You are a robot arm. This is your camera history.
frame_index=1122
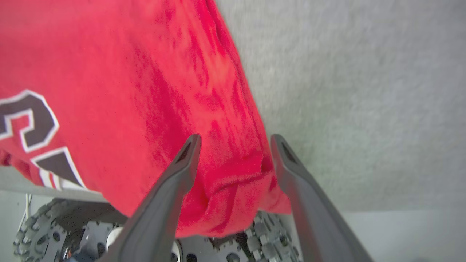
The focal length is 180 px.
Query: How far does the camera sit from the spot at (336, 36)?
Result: About 9.7 centimetres from the camera.
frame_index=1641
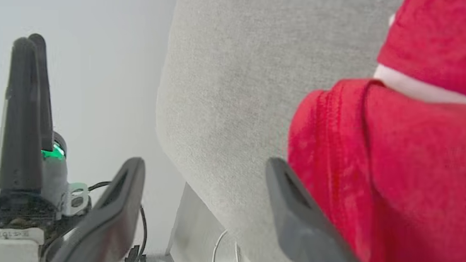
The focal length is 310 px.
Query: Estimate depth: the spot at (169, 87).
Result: The depth is 44.7 centimetres.
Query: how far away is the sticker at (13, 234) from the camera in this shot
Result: The sticker at (13, 234) sits about 16.7 centimetres away.
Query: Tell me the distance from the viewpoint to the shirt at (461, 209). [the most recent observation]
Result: It's 13.0 centimetres away.
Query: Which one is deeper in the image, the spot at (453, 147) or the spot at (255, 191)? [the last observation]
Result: The spot at (255, 191).
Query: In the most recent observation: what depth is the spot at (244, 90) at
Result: That's 27.7 centimetres.
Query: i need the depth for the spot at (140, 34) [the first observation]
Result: Maybe 11.6 centimetres.
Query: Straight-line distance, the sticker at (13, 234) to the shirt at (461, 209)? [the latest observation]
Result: I get 22.9 centimetres.
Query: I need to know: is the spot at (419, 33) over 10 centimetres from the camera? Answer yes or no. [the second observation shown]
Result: yes
